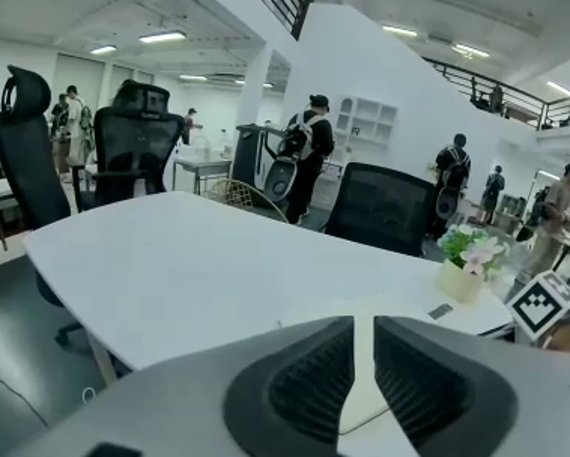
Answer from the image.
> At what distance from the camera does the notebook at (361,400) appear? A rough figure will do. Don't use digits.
twenty-five centimetres
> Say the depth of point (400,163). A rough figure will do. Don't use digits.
three hundred twenty-seven centimetres
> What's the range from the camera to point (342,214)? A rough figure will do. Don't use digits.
one hundred eleven centimetres
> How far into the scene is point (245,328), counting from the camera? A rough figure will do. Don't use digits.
thirty-seven centimetres
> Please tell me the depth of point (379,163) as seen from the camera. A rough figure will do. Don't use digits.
three hundred forty-one centimetres
